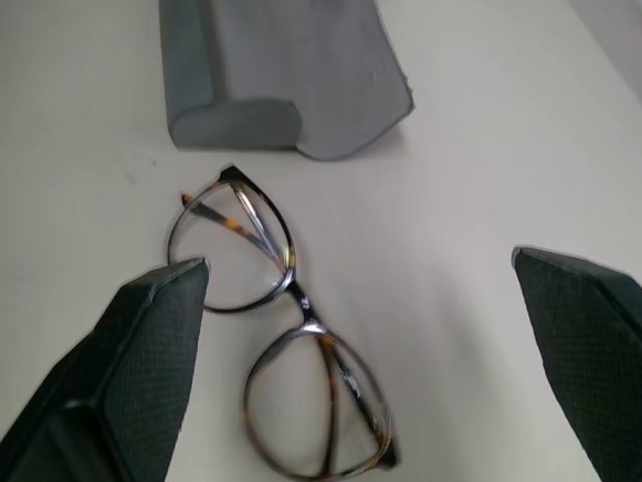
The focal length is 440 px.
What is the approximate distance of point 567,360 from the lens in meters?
0.080

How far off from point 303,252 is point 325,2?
17.0 cm

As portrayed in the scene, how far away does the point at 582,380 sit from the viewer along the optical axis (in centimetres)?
7.5

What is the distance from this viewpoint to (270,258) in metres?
0.190

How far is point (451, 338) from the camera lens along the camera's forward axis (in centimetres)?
19.9

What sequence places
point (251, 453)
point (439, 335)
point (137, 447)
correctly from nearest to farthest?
point (137, 447), point (251, 453), point (439, 335)

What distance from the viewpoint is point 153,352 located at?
69mm

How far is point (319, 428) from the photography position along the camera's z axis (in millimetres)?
165

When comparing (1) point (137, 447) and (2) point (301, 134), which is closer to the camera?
(1) point (137, 447)

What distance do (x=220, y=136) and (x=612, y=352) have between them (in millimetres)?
178

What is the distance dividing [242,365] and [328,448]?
45mm

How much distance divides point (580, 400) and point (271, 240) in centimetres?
14.0

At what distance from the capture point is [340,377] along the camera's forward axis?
6.99 inches

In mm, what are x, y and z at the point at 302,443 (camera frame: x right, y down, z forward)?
(-7, 75, 160)

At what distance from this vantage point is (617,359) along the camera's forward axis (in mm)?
66

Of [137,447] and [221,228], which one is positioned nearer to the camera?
[137,447]

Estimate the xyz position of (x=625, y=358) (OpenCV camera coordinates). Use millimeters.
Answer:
(46, 18, 64)

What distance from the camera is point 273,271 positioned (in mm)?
188

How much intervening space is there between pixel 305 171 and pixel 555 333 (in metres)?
0.157

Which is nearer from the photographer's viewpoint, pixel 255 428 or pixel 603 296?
pixel 603 296

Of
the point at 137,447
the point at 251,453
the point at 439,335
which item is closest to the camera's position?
the point at 137,447

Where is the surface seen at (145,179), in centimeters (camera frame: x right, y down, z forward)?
(-7.6, -2.7, 18.8)
